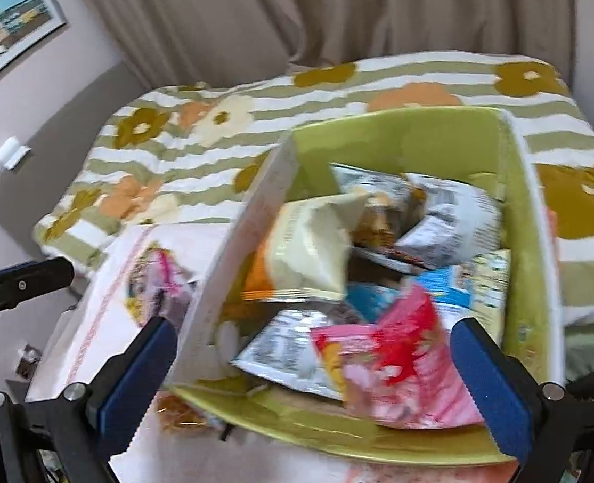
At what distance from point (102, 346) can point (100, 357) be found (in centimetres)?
2.0

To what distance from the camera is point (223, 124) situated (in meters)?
1.168

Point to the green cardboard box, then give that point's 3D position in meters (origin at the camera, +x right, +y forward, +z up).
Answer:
[531,248], at (0.169, 0.192, -0.007)

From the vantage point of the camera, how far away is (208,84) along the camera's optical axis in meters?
1.604

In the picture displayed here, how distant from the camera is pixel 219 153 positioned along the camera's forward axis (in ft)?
3.415

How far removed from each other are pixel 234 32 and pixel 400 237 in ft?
4.719

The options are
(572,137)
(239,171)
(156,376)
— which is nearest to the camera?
(156,376)

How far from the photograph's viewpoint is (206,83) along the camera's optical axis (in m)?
1.602

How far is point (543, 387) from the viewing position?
0.063 metres

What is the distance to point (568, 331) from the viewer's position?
36.3cm

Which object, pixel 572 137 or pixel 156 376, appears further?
pixel 572 137

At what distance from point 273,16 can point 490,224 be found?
137.3 cm

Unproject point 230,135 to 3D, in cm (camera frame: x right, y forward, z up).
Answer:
(-23.5, 109.7, 37.1)

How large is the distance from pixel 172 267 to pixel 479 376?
35.8cm

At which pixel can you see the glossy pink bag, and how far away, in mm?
[396,365], 169 mm

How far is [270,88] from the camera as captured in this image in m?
1.187

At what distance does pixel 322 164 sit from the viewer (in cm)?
37.9

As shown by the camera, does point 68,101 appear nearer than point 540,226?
No

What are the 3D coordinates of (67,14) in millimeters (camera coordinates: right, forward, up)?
(-1284, 1126, 1216)
